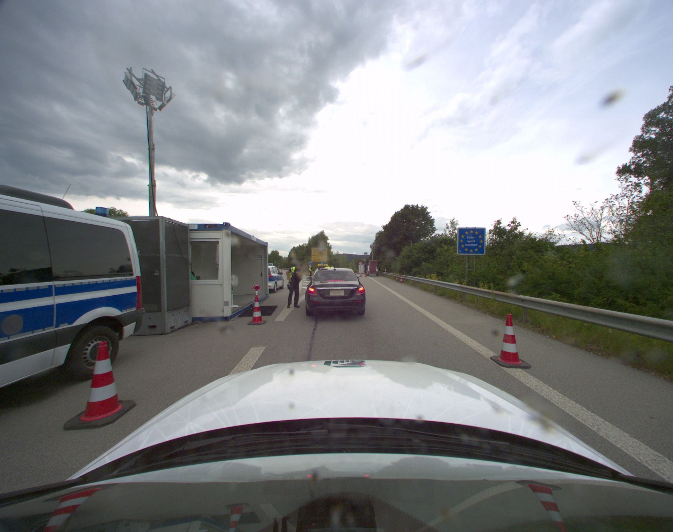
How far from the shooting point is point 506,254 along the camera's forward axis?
14188 mm

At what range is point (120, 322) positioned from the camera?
3973 mm

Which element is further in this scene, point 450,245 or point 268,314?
point 450,245

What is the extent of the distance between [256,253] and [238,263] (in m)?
1.08

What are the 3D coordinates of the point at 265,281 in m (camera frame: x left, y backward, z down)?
(3.91, -13.06, 0.87)

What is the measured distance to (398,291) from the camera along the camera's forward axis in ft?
51.1

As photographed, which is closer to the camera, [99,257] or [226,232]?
[99,257]

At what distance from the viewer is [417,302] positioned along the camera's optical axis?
10.7 metres

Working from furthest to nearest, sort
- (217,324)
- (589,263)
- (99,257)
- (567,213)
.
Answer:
(567,213), (589,263), (217,324), (99,257)

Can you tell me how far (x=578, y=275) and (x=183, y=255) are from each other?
11384 mm

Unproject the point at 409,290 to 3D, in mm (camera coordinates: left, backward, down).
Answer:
(-4317, -15984, 1625)

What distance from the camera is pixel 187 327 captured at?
258 inches

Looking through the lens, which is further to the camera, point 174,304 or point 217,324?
point 217,324

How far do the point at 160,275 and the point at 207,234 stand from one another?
5.92ft

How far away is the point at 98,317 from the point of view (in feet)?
11.6

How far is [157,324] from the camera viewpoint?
5786 mm

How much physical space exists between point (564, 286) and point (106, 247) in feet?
44.5

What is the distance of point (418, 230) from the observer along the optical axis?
41.4 m

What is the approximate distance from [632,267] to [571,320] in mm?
2008

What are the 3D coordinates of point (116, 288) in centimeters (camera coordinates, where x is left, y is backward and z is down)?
(346, -388, 36)

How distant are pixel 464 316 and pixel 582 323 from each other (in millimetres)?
2728

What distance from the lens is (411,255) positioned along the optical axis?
25.3 m

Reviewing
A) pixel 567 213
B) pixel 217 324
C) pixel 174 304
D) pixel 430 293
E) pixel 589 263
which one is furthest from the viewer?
pixel 430 293
